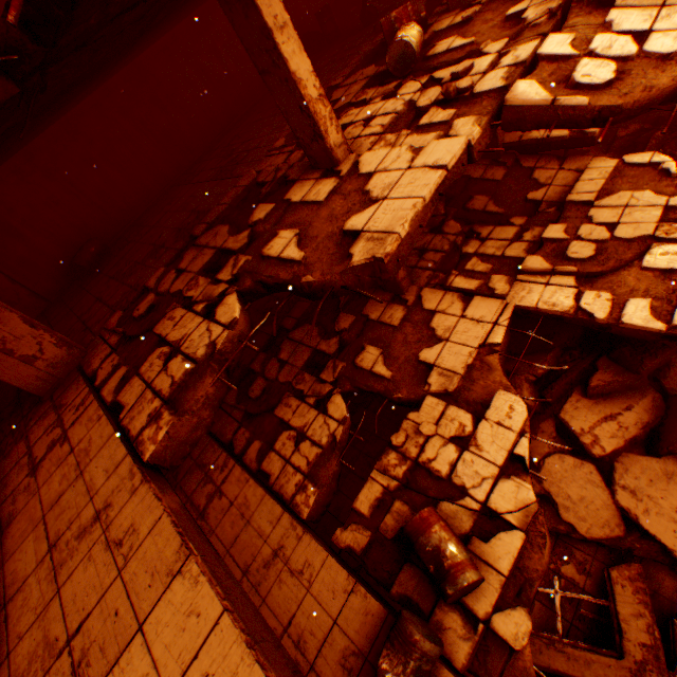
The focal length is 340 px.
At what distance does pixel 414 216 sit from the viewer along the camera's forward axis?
148 inches

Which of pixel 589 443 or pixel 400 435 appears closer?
pixel 400 435

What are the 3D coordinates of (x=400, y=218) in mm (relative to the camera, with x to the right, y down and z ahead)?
(684, -1328, 3744)

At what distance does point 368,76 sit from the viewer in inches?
282

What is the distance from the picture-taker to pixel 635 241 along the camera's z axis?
5.82 meters

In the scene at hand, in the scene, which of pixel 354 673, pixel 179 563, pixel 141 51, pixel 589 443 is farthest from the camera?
pixel 141 51

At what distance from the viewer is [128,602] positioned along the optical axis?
2639mm

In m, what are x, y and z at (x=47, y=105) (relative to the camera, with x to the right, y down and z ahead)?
(-4.28, -3.42, 4.97)

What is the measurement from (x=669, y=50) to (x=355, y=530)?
7244mm

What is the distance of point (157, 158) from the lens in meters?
10.2

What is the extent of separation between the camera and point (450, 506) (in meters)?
4.73

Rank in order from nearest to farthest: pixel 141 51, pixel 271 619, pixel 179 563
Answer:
pixel 179 563 < pixel 271 619 < pixel 141 51

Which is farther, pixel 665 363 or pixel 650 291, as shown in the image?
pixel 665 363

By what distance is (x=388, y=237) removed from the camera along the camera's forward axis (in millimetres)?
3646

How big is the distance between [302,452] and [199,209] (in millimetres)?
5809

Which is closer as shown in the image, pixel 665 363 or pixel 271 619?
pixel 271 619

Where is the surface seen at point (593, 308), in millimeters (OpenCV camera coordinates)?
(4039, -477, 5352)

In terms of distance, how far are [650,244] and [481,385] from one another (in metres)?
3.68

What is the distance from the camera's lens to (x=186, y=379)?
4.07m

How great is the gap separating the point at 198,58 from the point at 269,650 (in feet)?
45.3

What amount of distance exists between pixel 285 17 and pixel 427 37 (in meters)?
3.84

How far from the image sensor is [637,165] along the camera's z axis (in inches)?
285

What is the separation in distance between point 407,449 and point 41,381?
609cm
